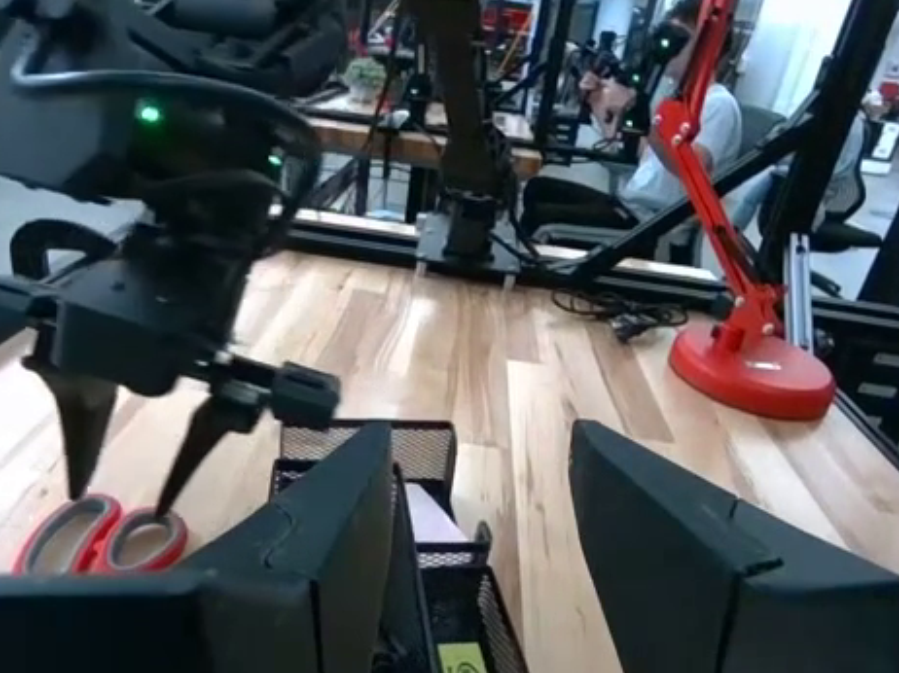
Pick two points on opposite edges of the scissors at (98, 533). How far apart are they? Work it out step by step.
Physical size ≈ 7.7 cm
Endpoints: (32, 533), (187, 533)
Apparent size = 187 - 32 = 155 px
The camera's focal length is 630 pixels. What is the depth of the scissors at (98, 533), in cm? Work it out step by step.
Distance from the camera = focal length · physical size / apparent size = 630 · 7.7 / 155 = 31.3 cm
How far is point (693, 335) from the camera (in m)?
0.637
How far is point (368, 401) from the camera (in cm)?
49.5
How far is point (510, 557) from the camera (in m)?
0.365
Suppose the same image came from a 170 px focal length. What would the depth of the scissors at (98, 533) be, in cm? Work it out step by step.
Distance from the camera = focal length · physical size / apparent size = 170 · 7.7 / 155 = 8.4 cm
